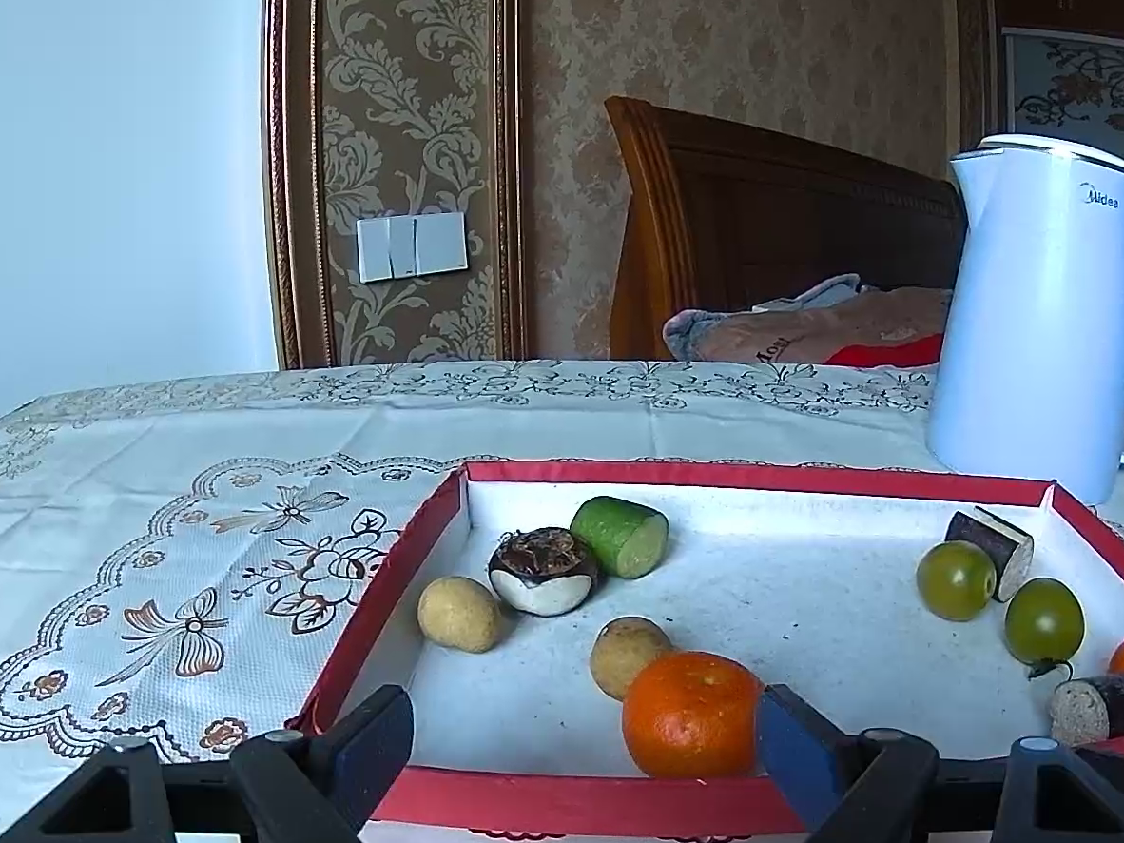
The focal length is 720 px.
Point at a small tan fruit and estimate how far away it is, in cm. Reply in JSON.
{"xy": [628, 653], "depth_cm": 22.5}
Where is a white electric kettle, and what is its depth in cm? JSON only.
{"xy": [1055, 320], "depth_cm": 36.1}
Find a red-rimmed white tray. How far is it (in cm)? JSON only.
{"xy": [585, 803], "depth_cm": 17.0}
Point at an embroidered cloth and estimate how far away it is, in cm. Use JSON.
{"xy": [115, 559], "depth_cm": 32.2}
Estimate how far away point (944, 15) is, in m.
1.96
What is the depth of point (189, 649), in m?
0.26
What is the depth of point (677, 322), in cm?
119.5
